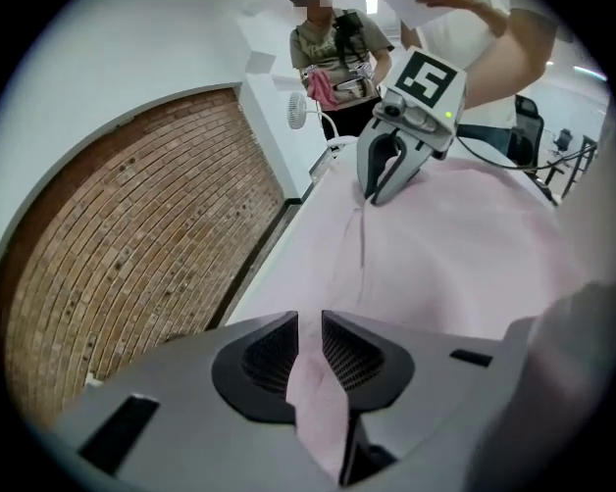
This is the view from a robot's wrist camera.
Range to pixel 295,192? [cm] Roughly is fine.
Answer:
171
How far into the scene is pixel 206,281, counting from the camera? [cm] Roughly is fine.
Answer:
101
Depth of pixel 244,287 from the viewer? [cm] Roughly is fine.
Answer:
129
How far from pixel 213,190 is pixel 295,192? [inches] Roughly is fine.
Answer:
38
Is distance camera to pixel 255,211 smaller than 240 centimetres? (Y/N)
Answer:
Y
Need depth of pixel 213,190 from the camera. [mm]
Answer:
999
